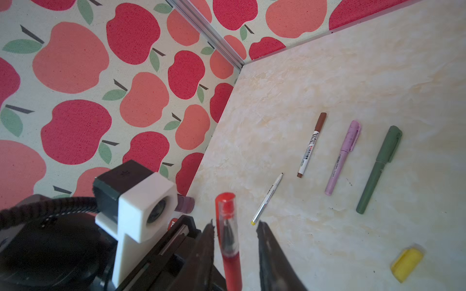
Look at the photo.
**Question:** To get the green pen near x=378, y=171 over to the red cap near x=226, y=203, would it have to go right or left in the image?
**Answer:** Left.

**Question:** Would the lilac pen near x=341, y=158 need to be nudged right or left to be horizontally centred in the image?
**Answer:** Left.

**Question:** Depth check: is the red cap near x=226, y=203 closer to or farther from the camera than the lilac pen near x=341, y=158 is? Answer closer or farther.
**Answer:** Closer.

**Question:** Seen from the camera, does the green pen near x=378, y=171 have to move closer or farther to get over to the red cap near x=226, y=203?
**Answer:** Closer.

